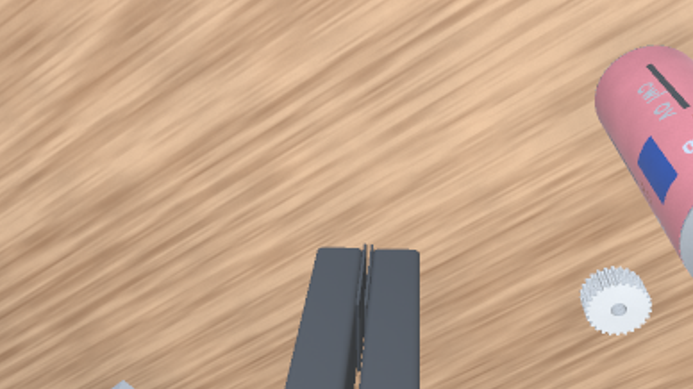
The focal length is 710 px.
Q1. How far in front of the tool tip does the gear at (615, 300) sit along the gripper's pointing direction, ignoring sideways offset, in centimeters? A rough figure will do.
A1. 19 centimeters

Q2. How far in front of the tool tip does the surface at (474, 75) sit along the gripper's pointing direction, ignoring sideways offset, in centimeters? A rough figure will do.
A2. 20 centimeters

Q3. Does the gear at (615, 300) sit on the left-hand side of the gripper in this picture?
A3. nope

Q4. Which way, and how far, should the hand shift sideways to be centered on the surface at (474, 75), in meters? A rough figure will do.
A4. right by 0.04 meters

